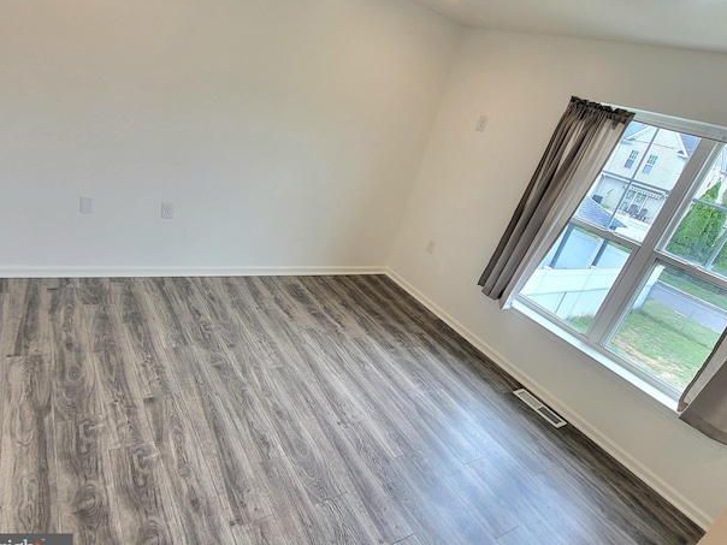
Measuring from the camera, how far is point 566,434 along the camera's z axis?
9.19 feet

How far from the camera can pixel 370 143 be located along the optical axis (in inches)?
148

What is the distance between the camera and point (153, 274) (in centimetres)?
337

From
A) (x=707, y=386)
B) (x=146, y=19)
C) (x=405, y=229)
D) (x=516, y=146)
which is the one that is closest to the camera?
(x=707, y=386)

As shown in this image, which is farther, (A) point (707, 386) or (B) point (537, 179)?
(B) point (537, 179)

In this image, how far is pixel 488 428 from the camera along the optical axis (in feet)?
8.76

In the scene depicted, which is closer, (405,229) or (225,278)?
(225,278)

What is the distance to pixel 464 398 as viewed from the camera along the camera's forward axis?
2.90 metres

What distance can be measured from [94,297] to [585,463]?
321cm

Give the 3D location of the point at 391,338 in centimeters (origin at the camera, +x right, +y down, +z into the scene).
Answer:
(21, 50, 338)

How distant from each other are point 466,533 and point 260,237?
8.46ft

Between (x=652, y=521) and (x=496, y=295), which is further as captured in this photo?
(x=496, y=295)

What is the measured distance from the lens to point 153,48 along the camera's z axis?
9.08 ft

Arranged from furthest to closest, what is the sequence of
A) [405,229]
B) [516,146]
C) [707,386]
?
[405,229], [516,146], [707,386]

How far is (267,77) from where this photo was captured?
3152 mm

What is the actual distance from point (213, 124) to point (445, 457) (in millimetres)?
2596

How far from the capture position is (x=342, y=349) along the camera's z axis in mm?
3057

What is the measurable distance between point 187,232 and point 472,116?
95.1 inches

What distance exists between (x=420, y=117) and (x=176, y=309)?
99.2 inches

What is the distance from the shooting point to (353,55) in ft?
11.0

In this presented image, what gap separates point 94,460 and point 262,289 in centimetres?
187

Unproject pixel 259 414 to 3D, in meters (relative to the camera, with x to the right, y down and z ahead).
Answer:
(-0.53, 0.73, 2.30)

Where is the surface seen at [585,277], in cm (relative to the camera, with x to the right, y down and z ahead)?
(152, 3, 306)
